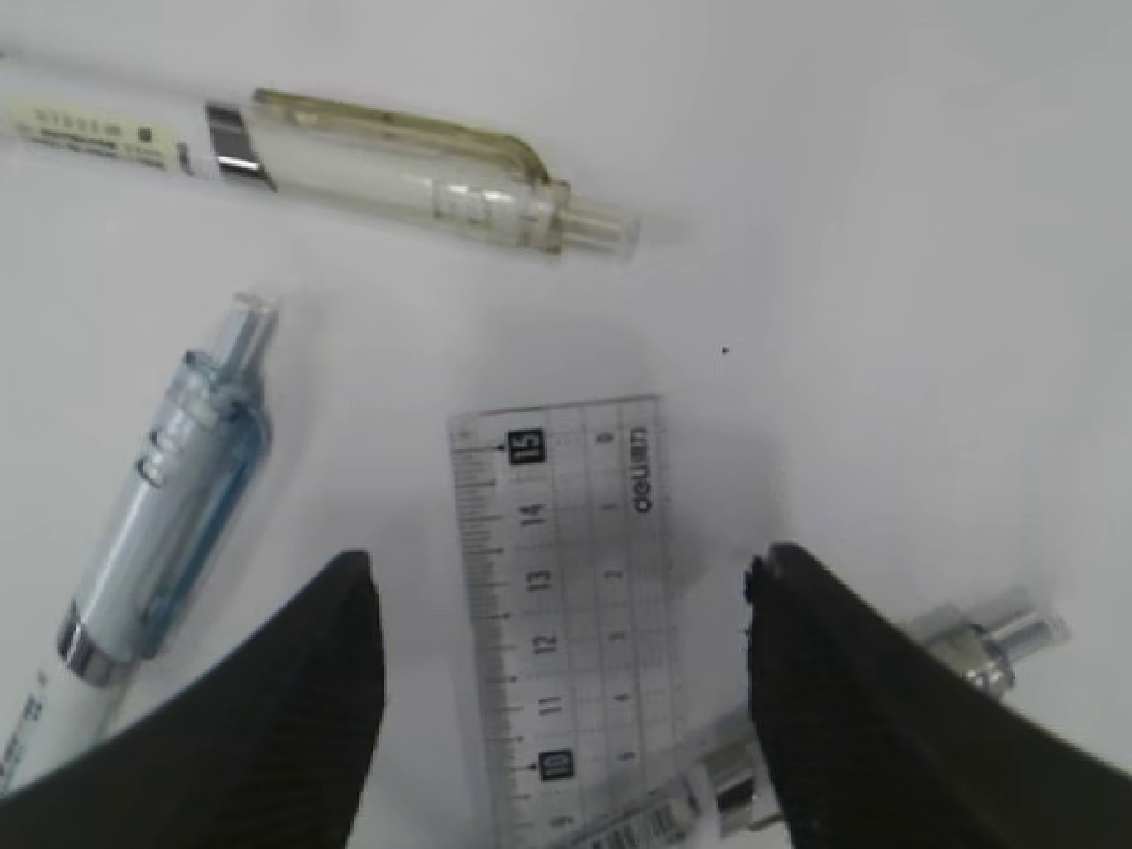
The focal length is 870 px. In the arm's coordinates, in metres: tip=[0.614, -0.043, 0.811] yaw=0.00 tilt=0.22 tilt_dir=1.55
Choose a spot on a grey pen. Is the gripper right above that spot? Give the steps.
Grey pen: at (964, 642)
Where the gripper would land: (559, 554)
Offset right in the picture ≈ 0.065 m
Offset up in the picture ≈ -0.018 m
Picture right, in the arm's axes = (cos(yaw), sin(yaw)) = (cos(0.00), sin(0.00)) = (1.000, 0.000)
Picture up, in the arm's axes = (-sin(yaw), cos(yaw)) = (0.000, 1.000)
Move = offset right × picture right + offset up × picture up = 0.065 × (1.000, 0.000) + (-0.018) × (0.000, 1.000) = (0.065, -0.018) m
Target = tip + move = (0.614, -0.043) + (0.065, -0.018) = (0.679, -0.061) m
Length of the move = √(0.065² + (-0.018)²) = 0.067 m
Lined up (within 0.02 m)? 0.067 ≥ 0.02, so no
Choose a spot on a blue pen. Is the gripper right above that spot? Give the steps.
Blue pen: at (168, 513)
Where the gripper would land: (559, 554)
Offset right in the picture ≈ -0.058 m
Offset up in the picture ≈ 0.005 m
Picture right, in the arm's axes = (cos(yaw), sin(yaw)) = (cos(0.00), sin(0.00)) = (1.000, 0.000)
Picture up, in the arm's axes = (-sin(yaw), cos(yaw)) = (0.000, 1.000)
Move = offset right × picture right + offset up × picture up = -0.058 × (1.000, 0.000) + 0.005 × (0.000, 1.000) = (-0.058, 0.005) m
Target = tip + move = (0.614, -0.043) + (-0.058, 0.005) = (0.556, -0.038) m
Length of the move = √((-0.058)² + 0.005²) = 0.058 m
Lined up (within 0.02 m)? 0.058 ≥ 0.02, so no
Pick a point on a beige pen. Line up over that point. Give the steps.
Beige pen: at (409, 168)
Where the gripper would land: (559, 554)
Offset right in the picture ≈ -0.021 m
Offset up in the picture ≈ 0.055 m
Picture right, in the arm's axes = (cos(yaw), sin(yaw)) = (cos(0.00), sin(0.00)) = (1.000, 0.000)
Picture up, in the arm's axes = (-sin(yaw), cos(yaw)) = (0.000, 1.000)
Move = offset right × picture right + offset up × picture up = -0.021 × (1.000, 0.000) + 0.055 × (0.000, 1.000) = (-0.021, 0.055) m
Target = tip + move = (0.614, -0.043) + (-0.021, 0.055) = (0.593, 0.012) m
Length of the move = √((-0.021)² + 0.055²) = 0.059 m
Lined up before the move (within 0.02 m)? 0.059 ≥ 0.02, so no
